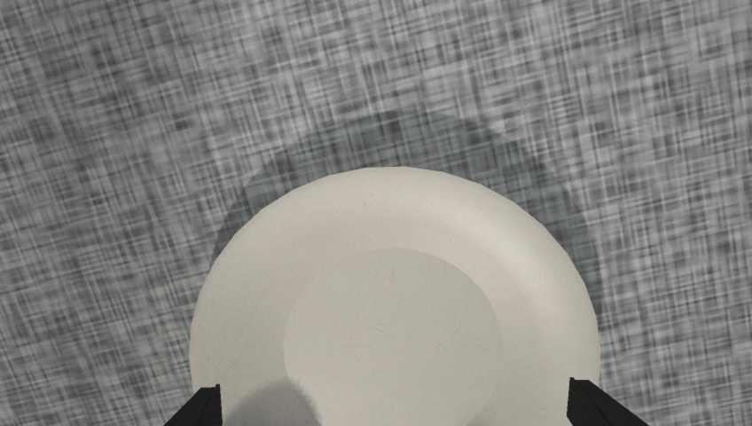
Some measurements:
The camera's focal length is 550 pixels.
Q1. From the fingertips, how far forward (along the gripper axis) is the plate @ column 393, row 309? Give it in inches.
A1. 5.3 inches

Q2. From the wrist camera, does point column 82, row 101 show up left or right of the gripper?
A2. left

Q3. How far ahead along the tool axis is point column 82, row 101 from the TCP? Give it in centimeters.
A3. 14.9 centimeters

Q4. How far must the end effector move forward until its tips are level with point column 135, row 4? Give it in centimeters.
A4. 14.7 centimeters

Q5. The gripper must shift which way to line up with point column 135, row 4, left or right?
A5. left

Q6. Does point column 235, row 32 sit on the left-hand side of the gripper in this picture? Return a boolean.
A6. true

